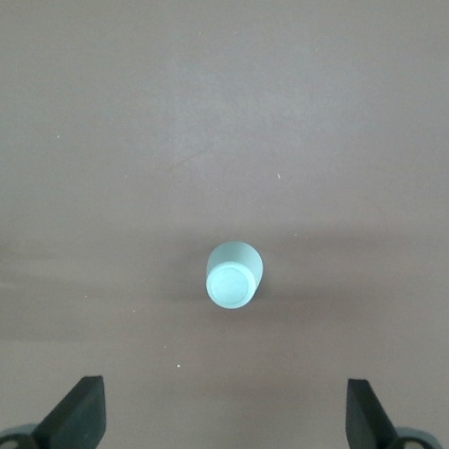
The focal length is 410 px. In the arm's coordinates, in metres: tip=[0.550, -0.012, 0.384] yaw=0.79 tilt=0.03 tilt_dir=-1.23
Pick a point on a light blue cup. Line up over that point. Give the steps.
Light blue cup: pixel (235, 263)
Where the gripper would land: (250, 241)
Offset right in the image ≈ -0.016 m
Offset up in the image ≈ -0.012 m
Image right, in the arm's axes = (cos(yaw), sin(yaw)) = (cos(0.79), sin(0.79)) = (0.704, 0.710)
Image up, in the arm's axes = (-sin(yaw), cos(yaw)) = (-0.710, 0.704)
Move = offset right × image right + offset up × image up = -0.016 × (0.704, 0.710) + (-0.012) × (-0.710, 0.704) = (-0.003, -0.020) m
Target = tip + move = (0.550, -0.012) + (-0.003, -0.020) = (0.547, -0.032) m
Length of the move = √((-0.003)² + (-0.020)²) = 0.02022 m
Lined up already (within 0.02 m)? 0.02022 ≥ 0.02, so no
